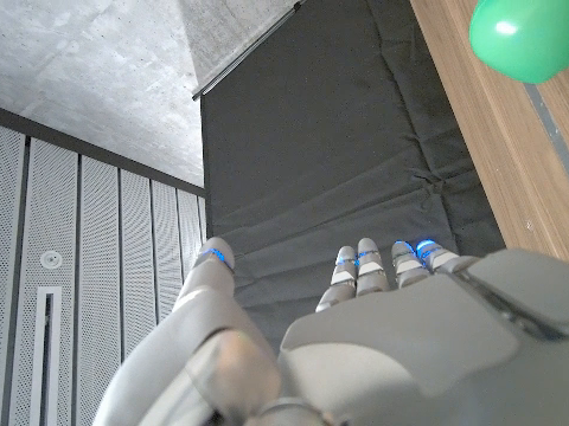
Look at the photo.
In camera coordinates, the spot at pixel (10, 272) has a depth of 42.1 in.
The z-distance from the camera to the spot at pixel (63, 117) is 52.2 in.
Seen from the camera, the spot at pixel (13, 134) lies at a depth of 48.5 in.
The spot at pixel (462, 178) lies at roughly 22.6 in from the camera.
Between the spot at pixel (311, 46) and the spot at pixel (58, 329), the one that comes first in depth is the spot at pixel (311, 46).
